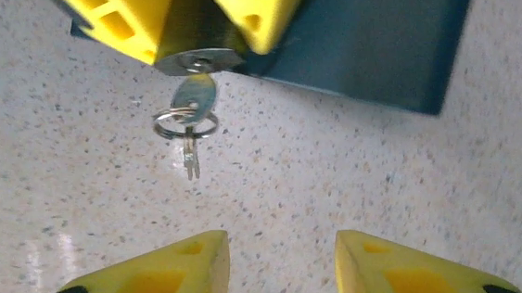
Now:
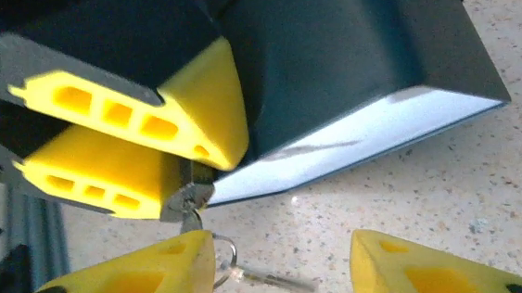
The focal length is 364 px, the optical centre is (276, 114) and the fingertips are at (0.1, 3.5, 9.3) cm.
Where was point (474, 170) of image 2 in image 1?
[409, 136]
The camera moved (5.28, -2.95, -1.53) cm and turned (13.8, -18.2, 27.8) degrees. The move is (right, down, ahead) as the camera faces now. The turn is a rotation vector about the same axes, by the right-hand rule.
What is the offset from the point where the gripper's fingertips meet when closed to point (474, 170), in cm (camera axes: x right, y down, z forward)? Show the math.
Same point in image 1: (409, 136)
Lens distortion: small
Without the rotation = (409, 136) rotated by (-13.8, 18.2, -27.8) degrees = (581, 124)
Parallax in x = 581 - 474 = 107 px
Pixels from centre = 581 - 276 = 305 px
Depth = (focal length * move right - pixels from centre * move ahead) / parallax = (364 * 5.28 - 305 * (-1.53)) / 107 = (1921.92 - (-466.65)) / 107 = 2388.57 / 107 = 22.3 cm
Right of the camera = (x - centre x) * depth / focal length = (474 - 276) * 22.3 / 364 = 12.1 cm
Down from the camera = (y - centre y) * depth / focal length = (170 - 114) * 22.3 / 364 = 3.4 cm
Offset = (right, down, depth) - fingertips = (12.1, 3.4, 22.3) - (0.1, 3.5, 9.3) = (12.0, -0.1, 13.0) cm
If I closed now, would that point be between the fingertips? no
